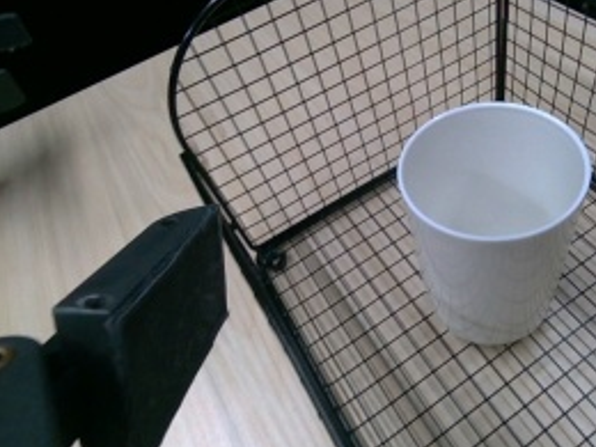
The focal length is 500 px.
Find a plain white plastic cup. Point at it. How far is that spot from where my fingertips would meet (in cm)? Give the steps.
Where the fingertips would meet: at (410, 223), depth ≈ 11.2 cm
Plain white plastic cup: at (493, 161), depth ≈ 23.8 cm
Ahead = object depth - fingertip depth = 23.8 - 11.2 = 12.6 cm
Right of the fingertips ≈ 5.0 cm
Down from the fingertips ≈ -2.2 cm
Total distance = √(ahead² + right² + down²) = √(12.6² + 5.0² + (-2.2)²) = 13.7 cm
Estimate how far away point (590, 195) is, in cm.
31.0
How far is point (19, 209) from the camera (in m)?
0.39
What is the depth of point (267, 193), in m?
0.36
